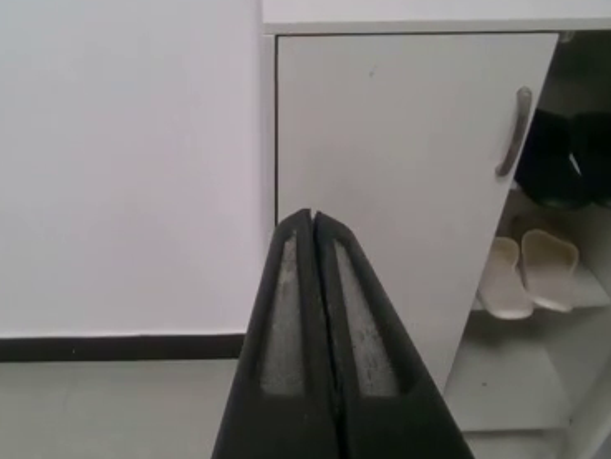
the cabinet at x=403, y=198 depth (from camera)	0.550 m.
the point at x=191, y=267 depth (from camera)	0.942 m.
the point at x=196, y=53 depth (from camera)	0.720 m.
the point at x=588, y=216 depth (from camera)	0.839 m.
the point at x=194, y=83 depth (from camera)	0.744 m.
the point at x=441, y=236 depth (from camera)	0.589 m.
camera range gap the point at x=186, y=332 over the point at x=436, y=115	0.539 m.
